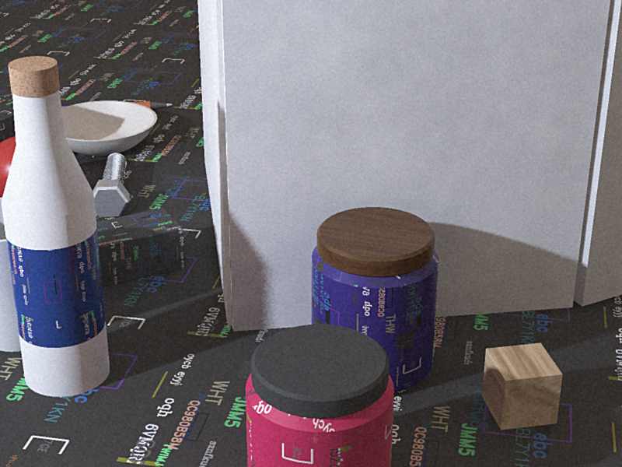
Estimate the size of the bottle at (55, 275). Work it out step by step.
True size: about 23.5 cm
Edge pixels: (33, 56), (67, 395)
Apparent size = sqrt((67 - 33)^2 + (395 - 56)^2) = 341 px
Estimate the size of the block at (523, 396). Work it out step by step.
True size: about 5.4 cm
Edge pixels: (518, 346), (526, 425)
Apparent size = sqrt((526 - 518)^2 + (425 - 346)^2) = 79 px
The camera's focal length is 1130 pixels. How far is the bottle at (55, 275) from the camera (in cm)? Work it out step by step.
Distance from the camera = focal length * true size / apparent size = 1130 * 23.5 / 341 = 77.9 cm
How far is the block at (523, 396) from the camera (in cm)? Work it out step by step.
Distance from the camera = focal length * true size / apparent size = 1130 * 5.4 / 79 = 77.2 cm
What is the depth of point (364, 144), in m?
0.807
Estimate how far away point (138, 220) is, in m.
0.947
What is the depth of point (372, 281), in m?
0.744
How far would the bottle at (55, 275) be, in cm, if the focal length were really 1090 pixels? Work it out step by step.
Distance from the camera = focal length * true size / apparent size = 1090 * 23.5 / 341 = 75.1 cm
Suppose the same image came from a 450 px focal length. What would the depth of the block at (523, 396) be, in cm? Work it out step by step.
Distance from the camera = focal length * true size / apparent size = 450 * 5.4 / 79 = 30.8 cm
